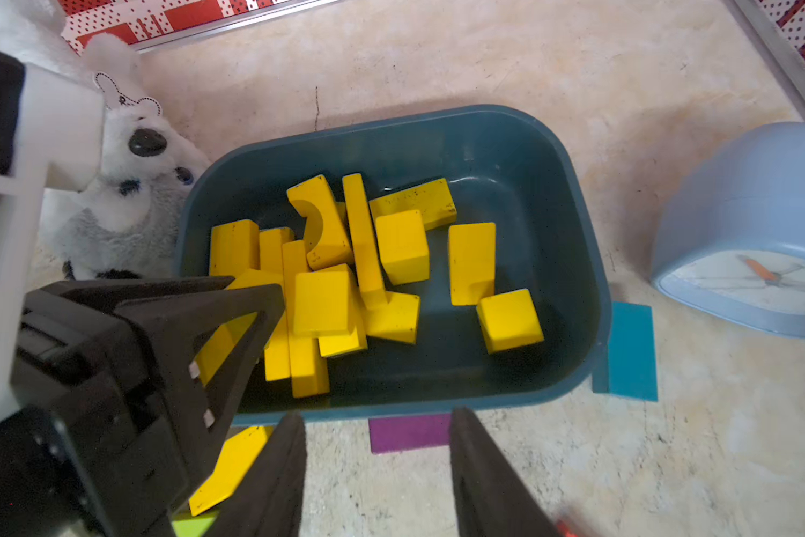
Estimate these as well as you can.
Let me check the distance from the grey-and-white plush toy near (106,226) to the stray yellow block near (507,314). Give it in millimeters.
253mm

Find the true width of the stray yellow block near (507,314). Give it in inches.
1.3in

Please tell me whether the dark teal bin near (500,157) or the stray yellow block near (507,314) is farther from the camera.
the dark teal bin

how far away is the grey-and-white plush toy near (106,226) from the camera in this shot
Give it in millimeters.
225mm

